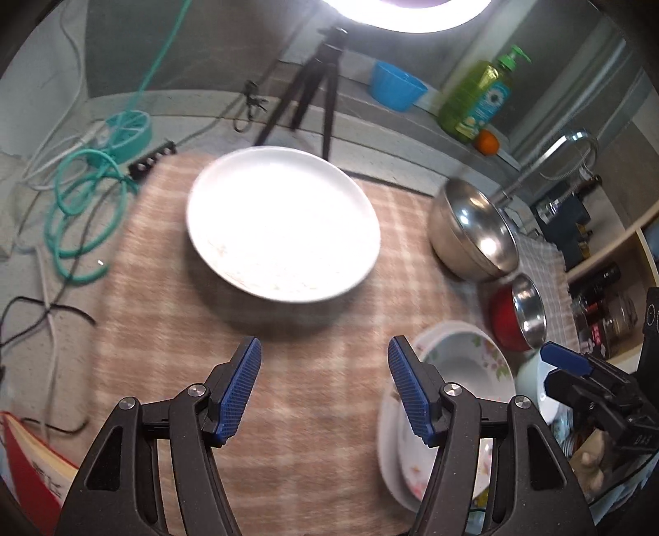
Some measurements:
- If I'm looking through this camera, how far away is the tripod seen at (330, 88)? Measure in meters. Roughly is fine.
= 0.26
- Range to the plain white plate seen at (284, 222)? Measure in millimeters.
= 246
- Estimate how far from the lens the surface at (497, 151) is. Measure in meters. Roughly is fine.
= 0.46
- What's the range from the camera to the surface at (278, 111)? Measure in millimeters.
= 281
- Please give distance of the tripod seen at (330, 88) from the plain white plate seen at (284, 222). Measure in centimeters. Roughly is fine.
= 19
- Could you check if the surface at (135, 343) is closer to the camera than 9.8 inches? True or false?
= true
